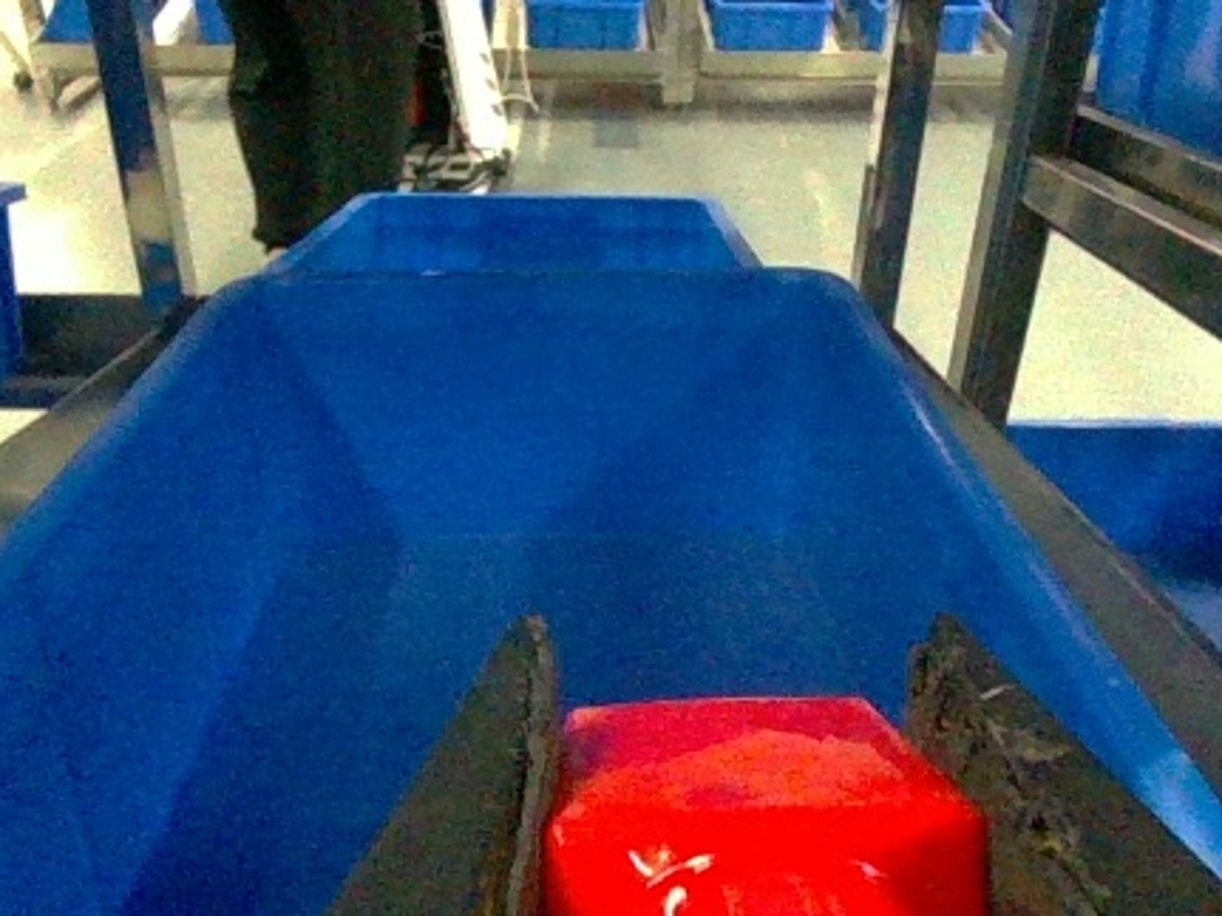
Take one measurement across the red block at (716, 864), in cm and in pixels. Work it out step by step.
Real span ≈ 2.8 cm
Endpoints: (548, 864), (985, 864)
Apparent span = 985 − 548 = 437 px
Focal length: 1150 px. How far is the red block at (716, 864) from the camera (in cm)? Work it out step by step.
Distance = focal length × real span ÷ apparent span = 1150 × 2.8 ÷ 437 = 7.4 cm
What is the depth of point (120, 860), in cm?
40.1
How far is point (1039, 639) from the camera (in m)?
0.330
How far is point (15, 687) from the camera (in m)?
0.337
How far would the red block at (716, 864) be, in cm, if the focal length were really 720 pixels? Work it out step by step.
Distance = focal length × real span ÷ apparent span = 720 × 2.8 ÷ 437 = 4.6 cm
